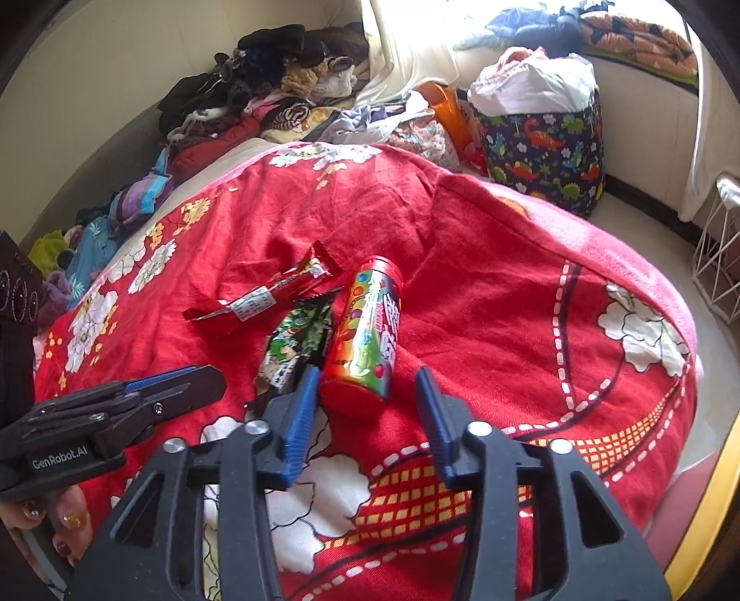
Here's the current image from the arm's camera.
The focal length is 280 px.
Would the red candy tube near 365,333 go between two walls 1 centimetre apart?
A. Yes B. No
B.

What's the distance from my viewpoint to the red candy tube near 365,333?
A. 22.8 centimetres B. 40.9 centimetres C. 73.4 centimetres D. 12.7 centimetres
D.

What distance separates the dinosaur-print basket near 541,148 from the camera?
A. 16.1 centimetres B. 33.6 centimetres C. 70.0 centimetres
C.

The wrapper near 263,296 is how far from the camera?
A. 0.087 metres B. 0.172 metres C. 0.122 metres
B.

